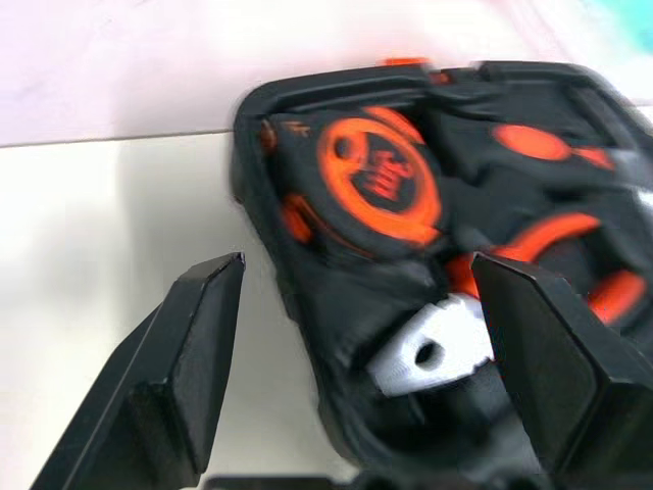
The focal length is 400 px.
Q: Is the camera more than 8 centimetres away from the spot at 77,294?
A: Yep
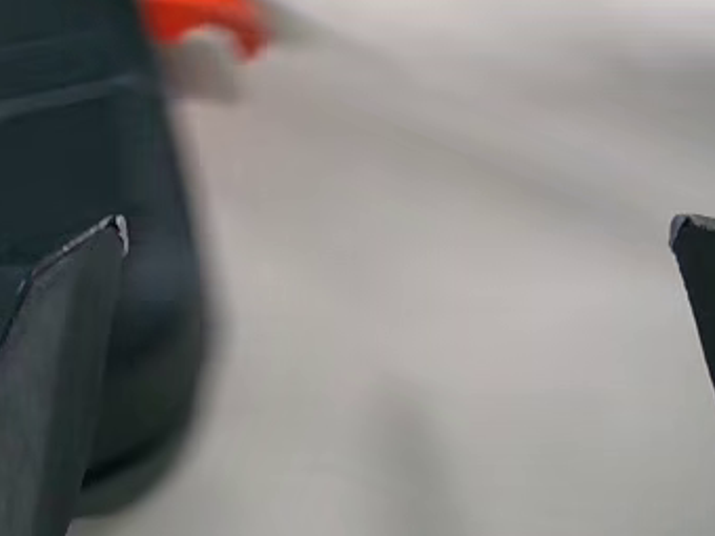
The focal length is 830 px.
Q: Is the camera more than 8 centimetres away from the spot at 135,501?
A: Yep
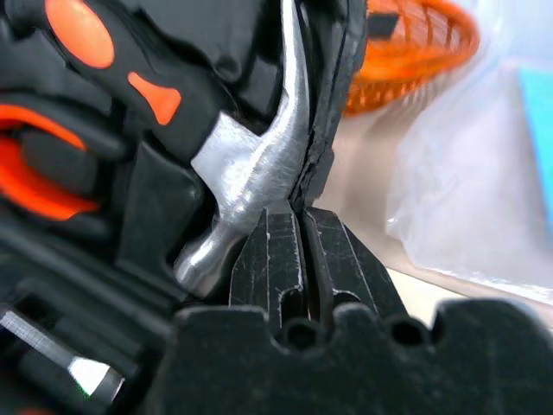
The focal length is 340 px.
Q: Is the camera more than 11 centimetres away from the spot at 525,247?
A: Yep
